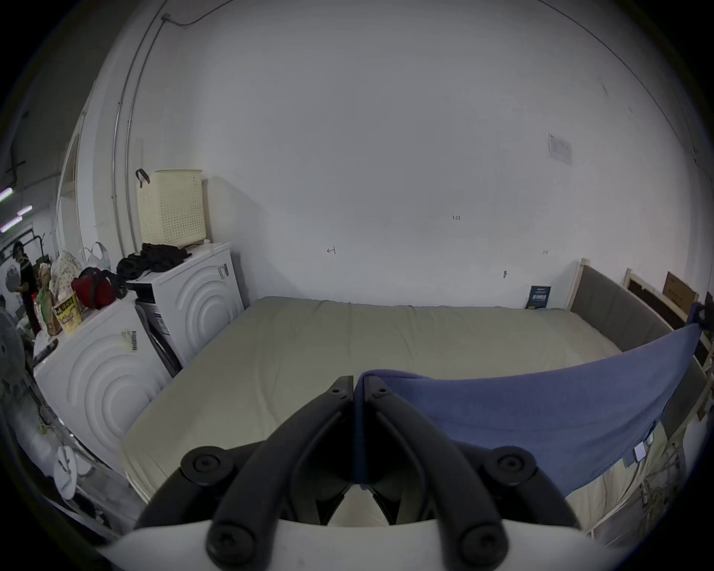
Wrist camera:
How far from the camera would you say the spot at (x=447, y=326) is (millimetres)? Answer in JSON.
Answer: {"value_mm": 901}
In the actual world, the spot at (x=447, y=326) is how far from the spot at (x=297, y=359) (millimetres)? Answer in JSON.
Answer: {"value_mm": 661}
What is the depth value of the spot at (x=297, y=359) (millimetres)? Answer in JSON.
Answer: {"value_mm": 724}
Measure how far the spot at (x=202, y=340) and the spot at (x=235, y=145) are from each other. In millimetres, please. Answer in JSON.
Answer: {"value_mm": 1113}
Guess how far the spot at (x=283, y=127) is from the lens. In millimetres, please. Answer in JSON.
Answer: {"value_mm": 875}
2500 mm — is the spot at (x=212, y=182) closer than that to the camera? Answer in JSON.
Answer: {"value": true}
